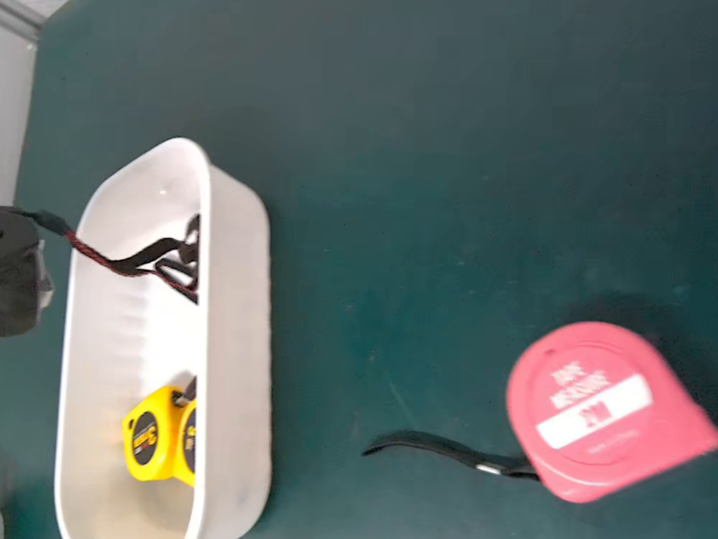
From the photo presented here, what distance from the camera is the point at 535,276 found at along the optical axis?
0.236m

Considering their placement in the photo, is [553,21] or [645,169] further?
[553,21]

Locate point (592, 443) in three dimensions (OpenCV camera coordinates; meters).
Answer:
(0.087, 0.062, 0.189)

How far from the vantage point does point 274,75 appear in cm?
37.5

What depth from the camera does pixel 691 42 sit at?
0.750 ft

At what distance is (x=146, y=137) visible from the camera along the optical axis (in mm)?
464

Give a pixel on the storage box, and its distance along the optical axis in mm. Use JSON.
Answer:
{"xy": [240, 347], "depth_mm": 285}

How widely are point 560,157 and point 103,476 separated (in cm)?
34.7

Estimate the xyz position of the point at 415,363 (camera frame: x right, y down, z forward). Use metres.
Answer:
(0.029, 0.047, 0.257)

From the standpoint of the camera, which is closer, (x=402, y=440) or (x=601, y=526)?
(x=601, y=526)

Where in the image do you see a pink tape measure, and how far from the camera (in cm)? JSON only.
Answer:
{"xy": [601, 410], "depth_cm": 19.0}

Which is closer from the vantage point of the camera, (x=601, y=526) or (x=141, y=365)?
(x=601, y=526)

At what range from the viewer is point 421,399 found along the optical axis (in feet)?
0.821

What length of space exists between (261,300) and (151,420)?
117 millimetres

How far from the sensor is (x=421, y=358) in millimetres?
256

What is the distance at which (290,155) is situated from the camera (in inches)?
13.64

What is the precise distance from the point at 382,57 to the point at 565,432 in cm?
23.1

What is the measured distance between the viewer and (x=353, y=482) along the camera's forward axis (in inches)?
10.18

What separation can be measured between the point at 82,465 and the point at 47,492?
17.6cm
